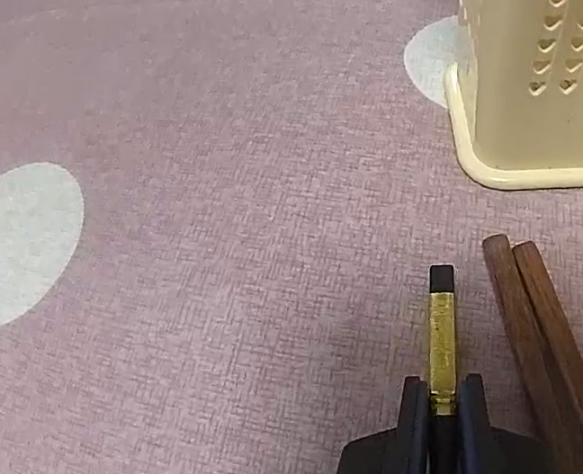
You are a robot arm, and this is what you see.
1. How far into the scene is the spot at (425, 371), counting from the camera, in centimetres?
13.0 centimetres
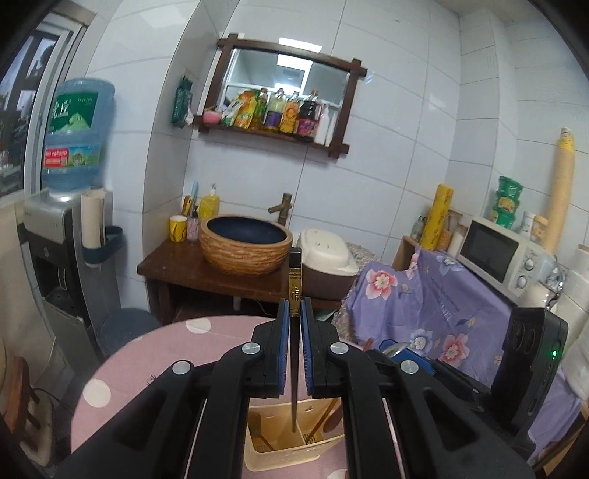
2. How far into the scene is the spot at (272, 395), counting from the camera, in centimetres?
6.6 centimetres
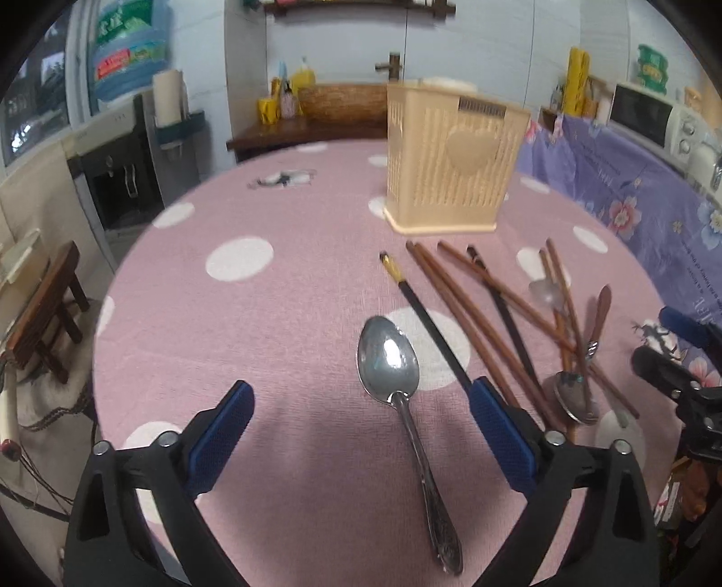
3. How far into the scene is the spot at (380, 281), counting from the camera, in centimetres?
23.2 centimetres
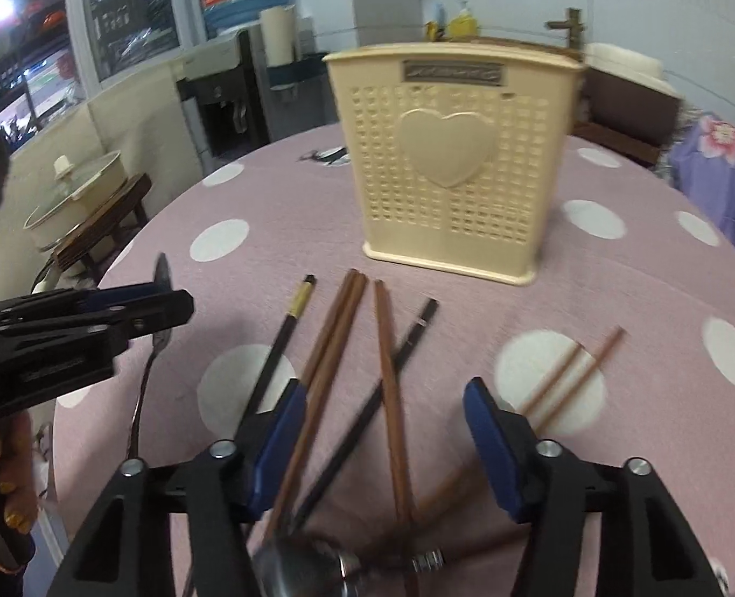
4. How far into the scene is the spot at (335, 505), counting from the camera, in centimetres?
13.9 centimetres
